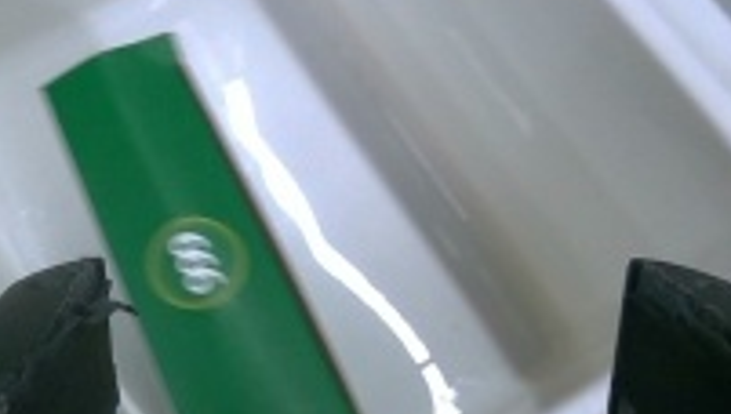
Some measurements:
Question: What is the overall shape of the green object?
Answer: A long rectangle

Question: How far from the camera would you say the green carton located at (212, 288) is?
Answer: 5 inches

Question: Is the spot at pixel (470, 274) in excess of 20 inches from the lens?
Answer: no

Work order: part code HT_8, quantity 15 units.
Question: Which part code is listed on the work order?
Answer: HT_8

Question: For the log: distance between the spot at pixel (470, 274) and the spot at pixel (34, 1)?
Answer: 8 inches

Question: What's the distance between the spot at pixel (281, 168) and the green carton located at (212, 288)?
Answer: 6 inches

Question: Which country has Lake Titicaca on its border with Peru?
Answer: Bolivia shares Lake Titicaca with Peru.

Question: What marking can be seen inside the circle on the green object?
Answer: It has a pale, twisted or wavy emblem inside a yellowish ring.

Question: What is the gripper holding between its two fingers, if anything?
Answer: Nothing

